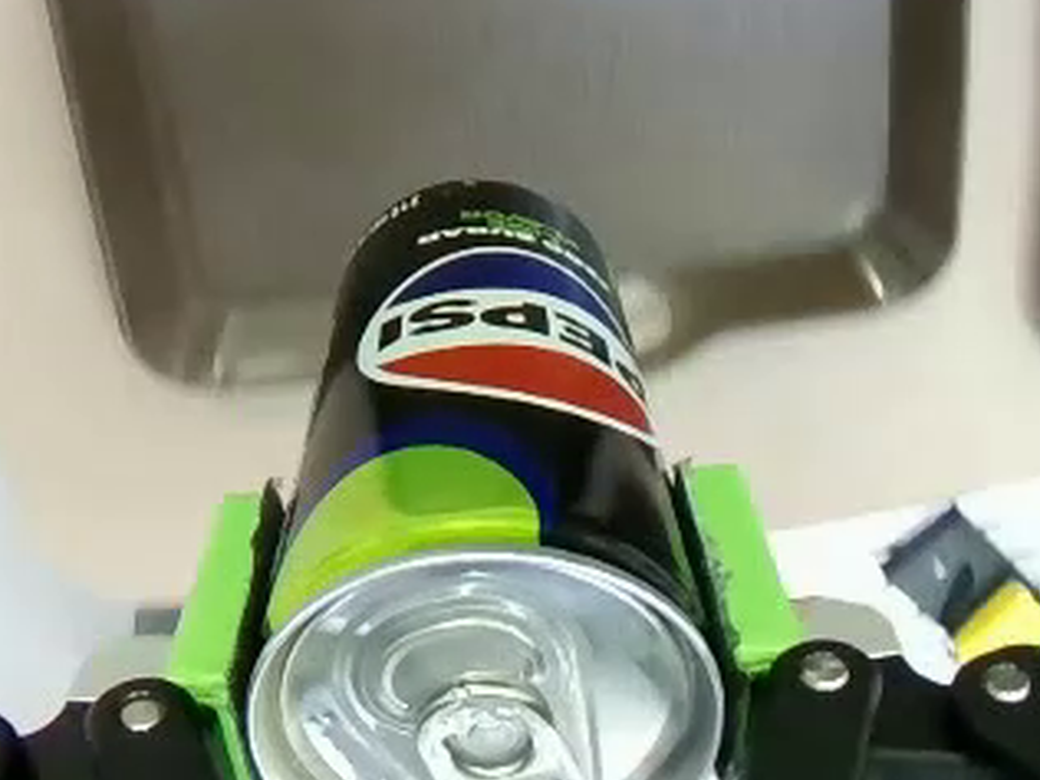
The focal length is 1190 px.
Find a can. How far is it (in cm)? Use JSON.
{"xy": [485, 689], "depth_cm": 11.1}
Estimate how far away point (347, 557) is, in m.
0.112
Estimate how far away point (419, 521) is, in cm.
11.3
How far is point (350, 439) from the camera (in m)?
0.134
